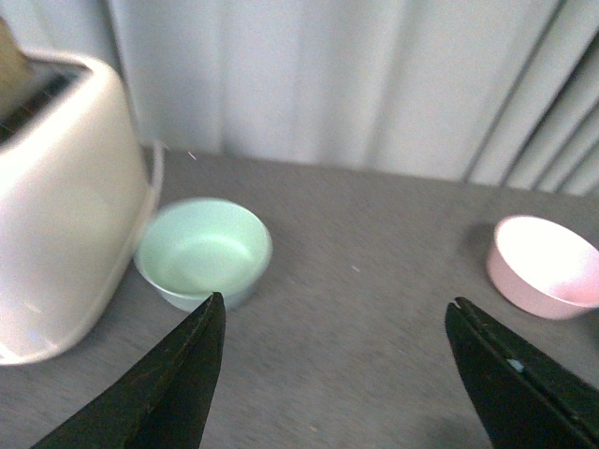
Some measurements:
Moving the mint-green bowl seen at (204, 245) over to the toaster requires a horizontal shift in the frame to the left.
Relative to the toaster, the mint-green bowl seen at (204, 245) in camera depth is farther.
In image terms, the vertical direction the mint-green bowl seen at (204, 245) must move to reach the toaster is up.
